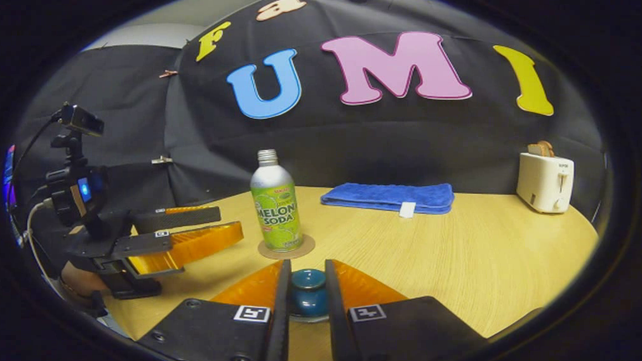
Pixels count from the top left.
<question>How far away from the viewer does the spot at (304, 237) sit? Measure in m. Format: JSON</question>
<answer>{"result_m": 0.337}</answer>
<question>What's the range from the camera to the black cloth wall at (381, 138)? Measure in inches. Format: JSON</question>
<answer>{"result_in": 20.0}</answer>
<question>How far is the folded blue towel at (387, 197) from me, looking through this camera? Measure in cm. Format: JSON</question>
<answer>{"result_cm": 46.1}</answer>
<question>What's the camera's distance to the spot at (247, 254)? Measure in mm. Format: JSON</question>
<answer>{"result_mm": 284}</answer>
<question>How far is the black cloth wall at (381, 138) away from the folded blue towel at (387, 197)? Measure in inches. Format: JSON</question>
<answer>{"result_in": 7.4}</answer>
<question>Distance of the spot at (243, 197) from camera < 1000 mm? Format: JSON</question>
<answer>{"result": true}</answer>
